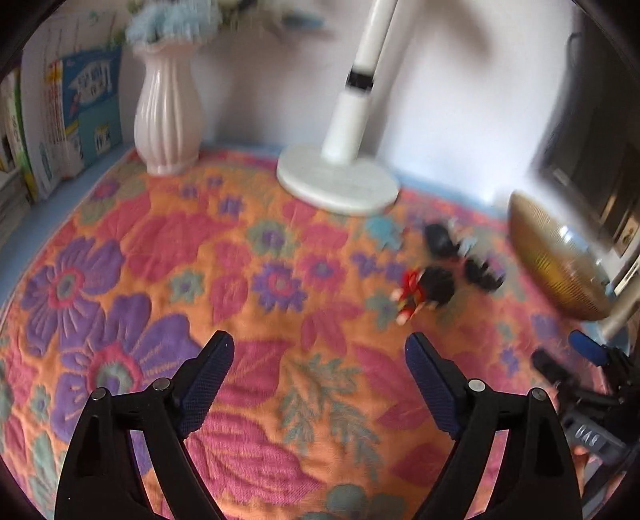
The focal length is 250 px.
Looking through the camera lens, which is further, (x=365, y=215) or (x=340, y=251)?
(x=365, y=215)

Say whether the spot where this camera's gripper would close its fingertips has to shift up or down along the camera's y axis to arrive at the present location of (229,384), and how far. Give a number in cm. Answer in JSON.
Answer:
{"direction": "down", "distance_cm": 2.9}

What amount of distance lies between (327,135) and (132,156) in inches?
11.01

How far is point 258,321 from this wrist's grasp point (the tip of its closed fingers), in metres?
0.041

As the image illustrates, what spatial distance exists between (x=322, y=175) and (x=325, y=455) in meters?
0.267

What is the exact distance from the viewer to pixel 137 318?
0.408 ft

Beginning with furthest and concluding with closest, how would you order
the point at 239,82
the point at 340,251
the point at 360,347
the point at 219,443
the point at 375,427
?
1. the point at 239,82
2. the point at 340,251
3. the point at 360,347
4. the point at 375,427
5. the point at 219,443

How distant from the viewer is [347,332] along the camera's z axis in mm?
157

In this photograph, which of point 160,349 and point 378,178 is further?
point 378,178

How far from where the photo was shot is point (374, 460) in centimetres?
10.1

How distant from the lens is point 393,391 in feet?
0.436

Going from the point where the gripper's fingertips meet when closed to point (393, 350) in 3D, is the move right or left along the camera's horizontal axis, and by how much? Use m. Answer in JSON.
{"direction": "right", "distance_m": 0.052}

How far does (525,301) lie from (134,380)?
0.385 meters

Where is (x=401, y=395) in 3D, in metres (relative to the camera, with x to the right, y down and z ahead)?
(0.052, 0.079, 0.132)

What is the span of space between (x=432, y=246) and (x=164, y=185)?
0.292 metres

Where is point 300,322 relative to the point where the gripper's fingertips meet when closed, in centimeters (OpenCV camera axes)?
(-1.1, 0.1, 2.5)

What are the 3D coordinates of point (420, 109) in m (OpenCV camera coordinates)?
(0.171, -0.261, 0.319)

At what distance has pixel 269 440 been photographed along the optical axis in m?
0.101

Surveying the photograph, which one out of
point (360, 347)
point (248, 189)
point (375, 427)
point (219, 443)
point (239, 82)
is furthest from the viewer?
point (239, 82)

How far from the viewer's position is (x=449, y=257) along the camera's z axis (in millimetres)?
220

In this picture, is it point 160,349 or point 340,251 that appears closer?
point 160,349

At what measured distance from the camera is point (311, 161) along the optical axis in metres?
0.289

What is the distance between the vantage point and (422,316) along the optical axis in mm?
179

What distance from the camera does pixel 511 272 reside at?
0.257m

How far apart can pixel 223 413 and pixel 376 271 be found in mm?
156

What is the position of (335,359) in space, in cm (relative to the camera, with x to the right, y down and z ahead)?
(1.1, 5.6, 14.2)

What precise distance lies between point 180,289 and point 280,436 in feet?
0.371
